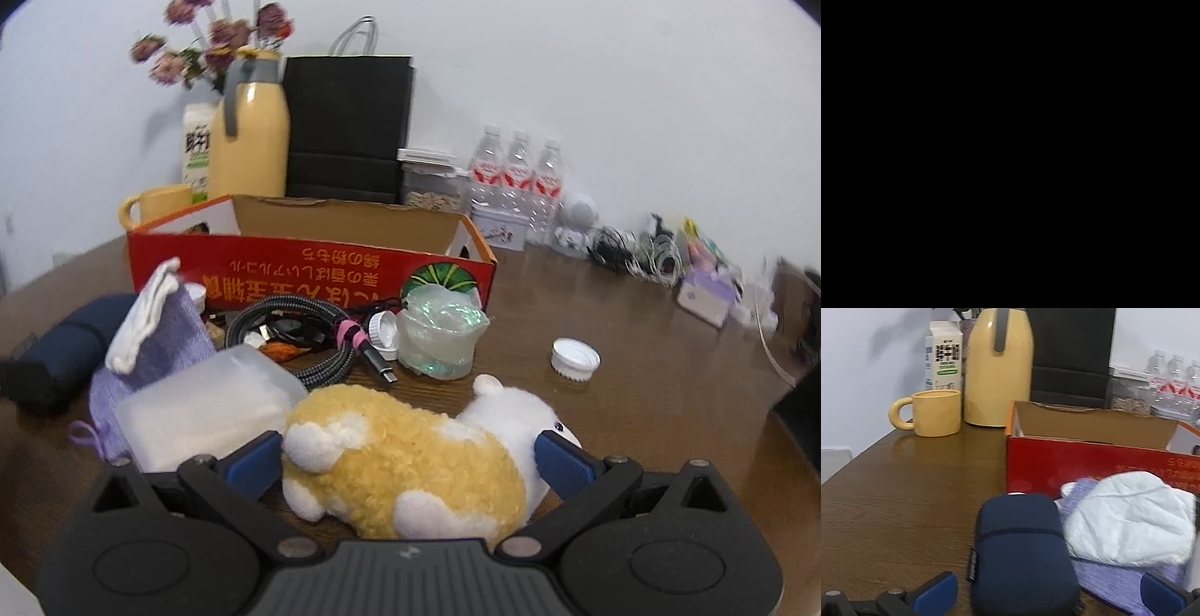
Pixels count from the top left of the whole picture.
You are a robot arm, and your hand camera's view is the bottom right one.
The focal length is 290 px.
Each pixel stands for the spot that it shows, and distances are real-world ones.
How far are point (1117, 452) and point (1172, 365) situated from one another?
623 millimetres

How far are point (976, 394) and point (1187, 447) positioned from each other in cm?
41.9

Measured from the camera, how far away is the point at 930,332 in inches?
24.20

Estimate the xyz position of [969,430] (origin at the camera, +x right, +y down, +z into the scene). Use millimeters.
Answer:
(-83, -65, 579)

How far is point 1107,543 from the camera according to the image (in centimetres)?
19.8

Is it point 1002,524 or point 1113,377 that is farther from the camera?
point 1113,377

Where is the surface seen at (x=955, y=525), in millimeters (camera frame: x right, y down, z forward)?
(-53, 59, 269)

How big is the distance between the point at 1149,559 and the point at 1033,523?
9.3 centimetres

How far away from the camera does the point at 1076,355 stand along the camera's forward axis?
659 mm

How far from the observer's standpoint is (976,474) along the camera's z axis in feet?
1.24

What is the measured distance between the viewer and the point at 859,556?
0.22 meters

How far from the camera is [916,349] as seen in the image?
79.1 centimetres

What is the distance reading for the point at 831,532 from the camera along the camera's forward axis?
24.5 cm

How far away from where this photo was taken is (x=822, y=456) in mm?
938

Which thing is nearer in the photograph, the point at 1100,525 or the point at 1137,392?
the point at 1100,525

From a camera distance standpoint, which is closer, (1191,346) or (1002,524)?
(1002,524)

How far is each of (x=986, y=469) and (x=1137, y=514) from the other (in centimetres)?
23.6
